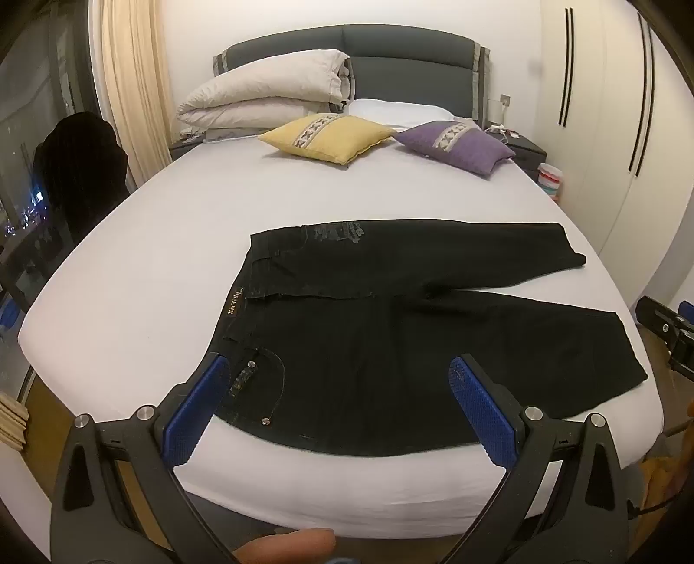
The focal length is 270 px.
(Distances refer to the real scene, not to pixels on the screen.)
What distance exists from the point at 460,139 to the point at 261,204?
82.5cm

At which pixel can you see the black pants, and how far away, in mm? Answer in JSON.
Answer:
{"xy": [417, 330], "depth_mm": 394}

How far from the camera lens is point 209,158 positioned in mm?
1185

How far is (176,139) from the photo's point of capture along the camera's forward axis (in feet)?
6.028

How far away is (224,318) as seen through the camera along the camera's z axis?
1.412ft

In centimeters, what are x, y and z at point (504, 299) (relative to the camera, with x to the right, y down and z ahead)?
(28.2, 2.5, 40.6)

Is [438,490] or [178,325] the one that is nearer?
[438,490]

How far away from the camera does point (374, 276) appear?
0.480m

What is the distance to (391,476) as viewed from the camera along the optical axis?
25.6 cm

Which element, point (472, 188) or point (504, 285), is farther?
point (472, 188)

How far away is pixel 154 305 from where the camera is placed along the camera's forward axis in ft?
1.506

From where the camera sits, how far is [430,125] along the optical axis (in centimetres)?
99.4

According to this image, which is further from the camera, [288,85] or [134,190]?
[134,190]

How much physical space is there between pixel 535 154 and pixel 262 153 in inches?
75.76

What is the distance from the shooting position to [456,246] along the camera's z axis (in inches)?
21.18

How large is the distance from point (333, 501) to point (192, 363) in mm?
296

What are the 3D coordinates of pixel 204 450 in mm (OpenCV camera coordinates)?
(-185, 223, 273)

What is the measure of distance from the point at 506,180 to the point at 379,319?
2.914 ft

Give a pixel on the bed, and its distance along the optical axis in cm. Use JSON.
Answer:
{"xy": [174, 243], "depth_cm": 61.7}
